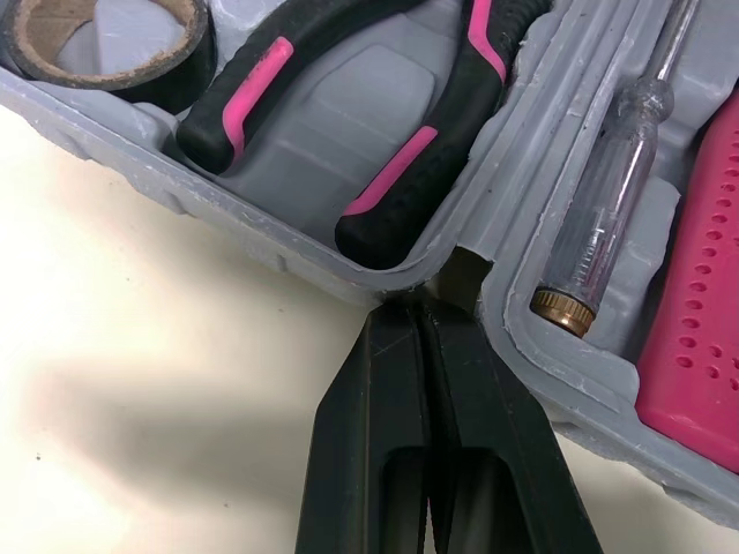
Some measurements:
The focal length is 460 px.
### Tell me: the pink bit holder near column 698, row 323 or pixel column 501, row 390, which is nearer the camera?
Pixel column 501, row 390.

### Depth estimate for pixel column 575, row 111, please. A rough figure will do.
10 cm.

### Give me the range from the camera to pixel column 405, row 293. A rough figure will do.
9 cm.

### Tell me the distance between the pink bit holder near column 698, row 323 and pixel column 199, row 414. A rough figure will do.
10 cm.

